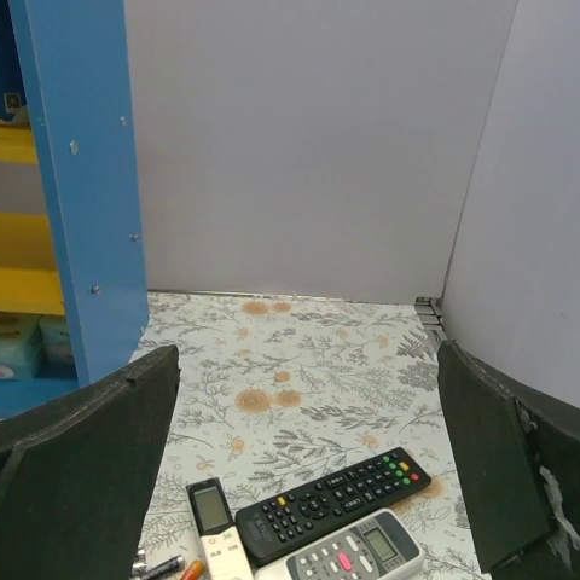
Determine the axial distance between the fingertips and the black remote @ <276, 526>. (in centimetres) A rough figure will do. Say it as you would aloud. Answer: Two centimetres
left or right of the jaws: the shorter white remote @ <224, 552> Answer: Left
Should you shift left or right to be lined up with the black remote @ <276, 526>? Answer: Left
